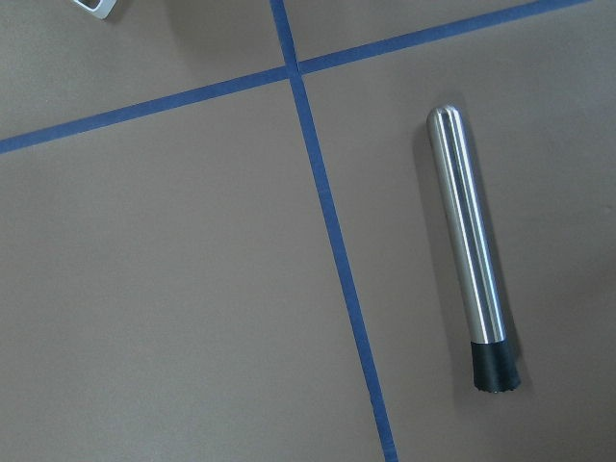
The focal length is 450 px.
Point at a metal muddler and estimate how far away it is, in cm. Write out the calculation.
Position in the image: (495, 371)
Opposite edges: (437, 107), (499, 390)
Size in pixels = sqrt((499 - 437)**2 + (390 - 107)**2) = 290 px
Physical size ~ 21.0 cm
Depth = focal length * physical size / size in pixels = 450 * 21.0 / 290 = 32.6 cm
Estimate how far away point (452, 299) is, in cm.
34.3
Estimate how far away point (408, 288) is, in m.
0.34
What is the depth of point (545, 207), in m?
0.34
